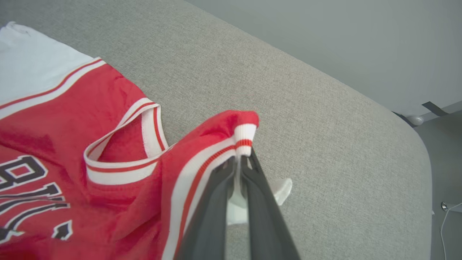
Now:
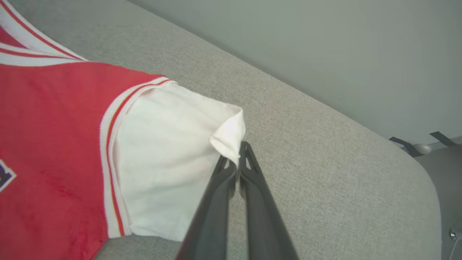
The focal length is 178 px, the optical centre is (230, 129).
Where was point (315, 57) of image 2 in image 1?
[313, 32]
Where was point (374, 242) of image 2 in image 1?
[370, 188]
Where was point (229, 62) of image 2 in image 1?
[232, 30]
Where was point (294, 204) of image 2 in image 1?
[297, 153]
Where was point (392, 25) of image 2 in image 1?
out of view
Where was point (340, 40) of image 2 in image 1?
[336, 13]
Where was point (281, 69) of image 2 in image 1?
[280, 47]
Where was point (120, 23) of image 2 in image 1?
out of view
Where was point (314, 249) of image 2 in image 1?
[316, 191]
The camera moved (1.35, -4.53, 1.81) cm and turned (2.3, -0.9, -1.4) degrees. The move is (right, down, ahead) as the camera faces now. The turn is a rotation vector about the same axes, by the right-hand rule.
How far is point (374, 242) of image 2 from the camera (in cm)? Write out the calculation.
Same point in image 1: (370, 188)
Lens distortion: too large to triangulate
Estimated depth ≈ 21.0 cm
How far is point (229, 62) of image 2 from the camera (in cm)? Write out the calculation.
Same point in image 1: (232, 30)
Lens distortion: small
Without the rotation = (232, 30) rotated by (-2.3, 0.9, 1.4) degrees = (237, 39)
Parallax in y = 39 − 62 = -23 px
Pixels from centre = 39 − 129 = -90 px
Depth = (focal length × move down − pixels from centre × move ahead) ÷ parallax = (178 × (-4.53) − (-90) × 1.81) ÷ (-23) = (-806.34 − (-162.9)) ÷ (-23) = -643.44 ÷ (-23) = 28.0 cm
